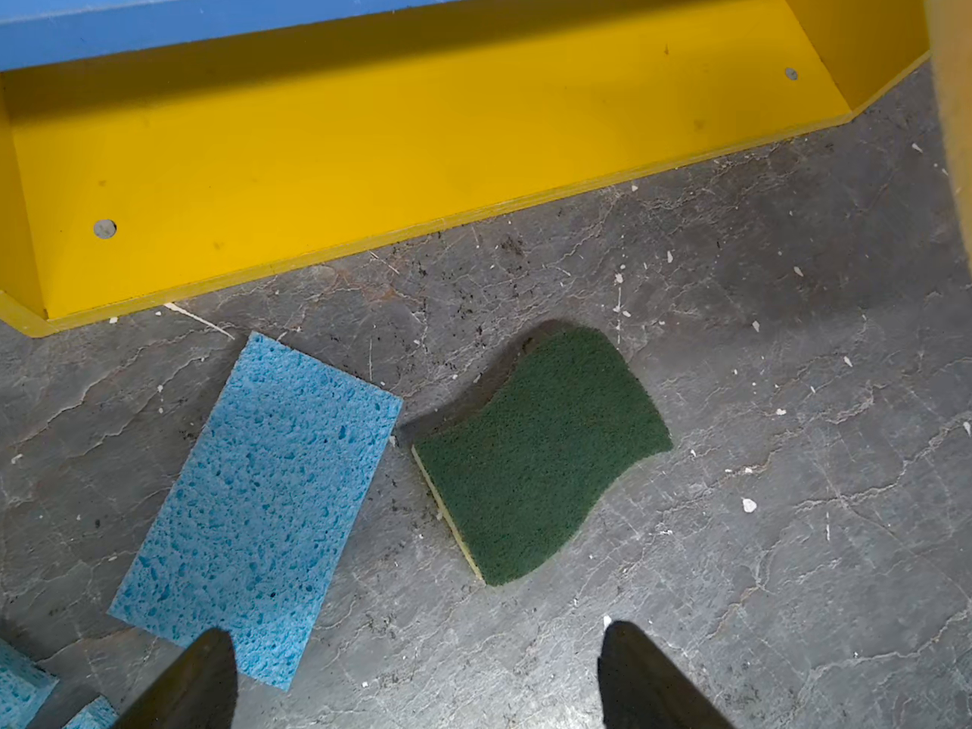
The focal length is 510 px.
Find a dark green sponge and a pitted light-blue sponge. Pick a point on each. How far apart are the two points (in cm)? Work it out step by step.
Dark green sponge: at (520, 468), depth ≈ 22.6 cm
Pitted light-blue sponge: at (237, 557), depth ≈ 20.8 cm
Offset across the image ≈ 12.3 cm
Depth offset = 22.6 − 20.8 = 1.8 cm
Distance = √(offset across the image² + depth offset²) = √(12.3² + 1.8²) = 12.4 cm
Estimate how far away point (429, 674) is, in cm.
22.2
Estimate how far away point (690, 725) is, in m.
0.069
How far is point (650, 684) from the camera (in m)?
0.078
